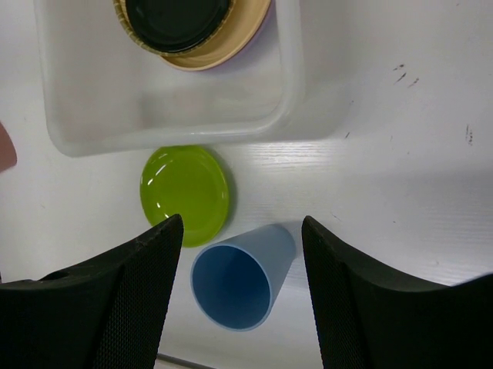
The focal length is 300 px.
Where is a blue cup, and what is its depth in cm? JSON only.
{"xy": [240, 272], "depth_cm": 35.9}
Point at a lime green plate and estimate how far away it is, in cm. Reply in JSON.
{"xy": [183, 182], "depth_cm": 43.3}
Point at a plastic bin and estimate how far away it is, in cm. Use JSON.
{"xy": [115, 98], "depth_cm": 44.8}
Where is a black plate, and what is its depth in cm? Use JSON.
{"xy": [172, 26], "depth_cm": 37.4}
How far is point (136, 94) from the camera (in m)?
0.455
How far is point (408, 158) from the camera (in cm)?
32.3
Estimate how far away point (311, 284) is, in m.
0.122
